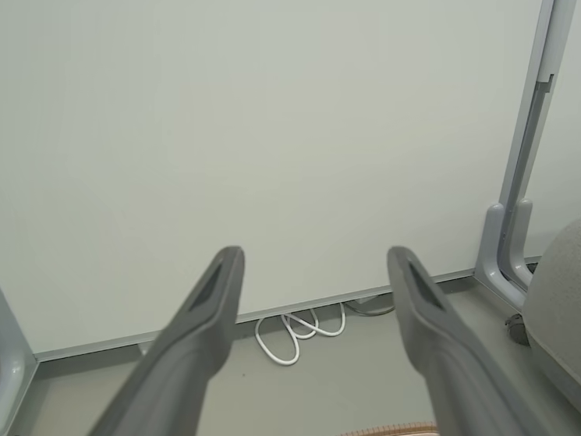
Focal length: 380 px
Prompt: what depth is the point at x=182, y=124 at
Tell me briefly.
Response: The camera sees the point at x=182, y=124 at a depth of 59.7 cm.

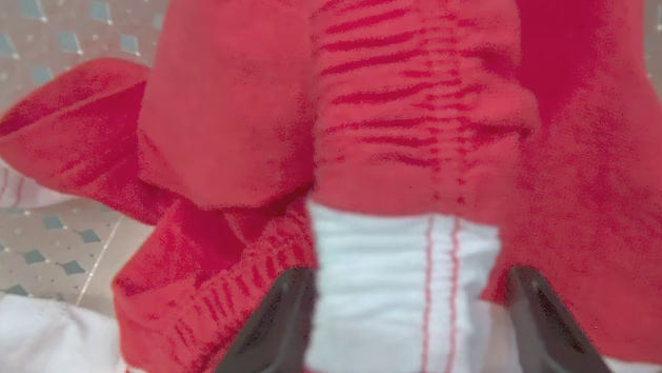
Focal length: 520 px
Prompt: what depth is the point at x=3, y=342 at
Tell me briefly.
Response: The camera sees the point at x=3, y=342 at a depth of 17.6 cm.

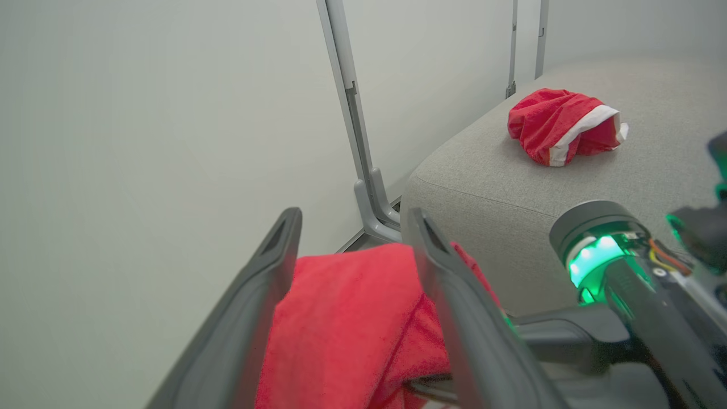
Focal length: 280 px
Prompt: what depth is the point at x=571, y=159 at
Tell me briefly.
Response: The camera sees the point at x=571, y=159 at a depth of 44.9 cm.

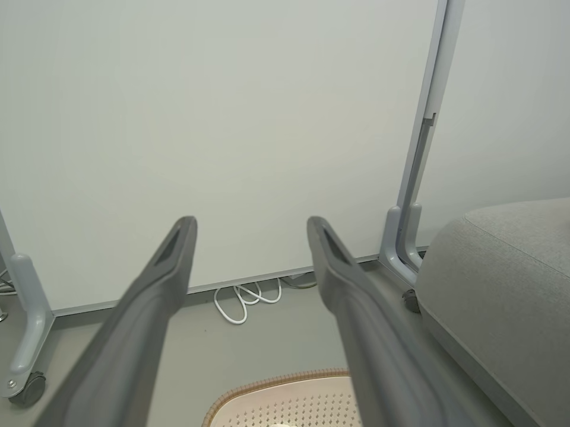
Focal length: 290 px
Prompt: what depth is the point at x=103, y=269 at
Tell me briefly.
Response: The camera sees the point at x=103, y=269 at a depth of 65.3 cm.

